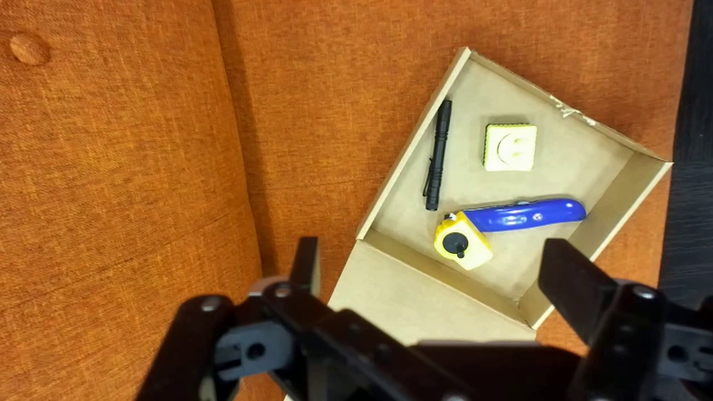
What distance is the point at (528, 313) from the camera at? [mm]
514 millimetres
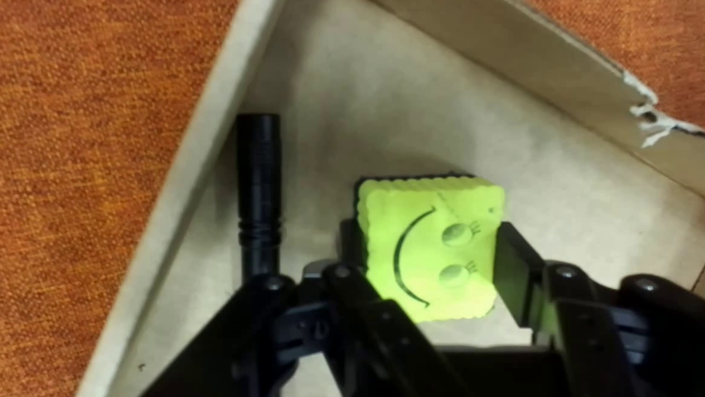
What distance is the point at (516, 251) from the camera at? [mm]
143 millimetres
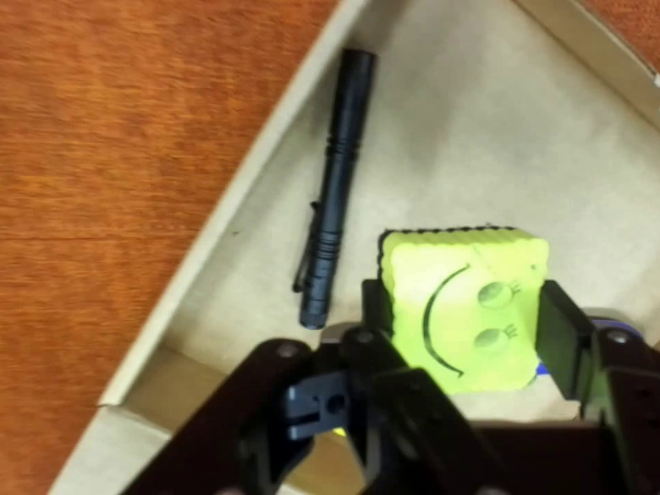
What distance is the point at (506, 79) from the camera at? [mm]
221 millimetres
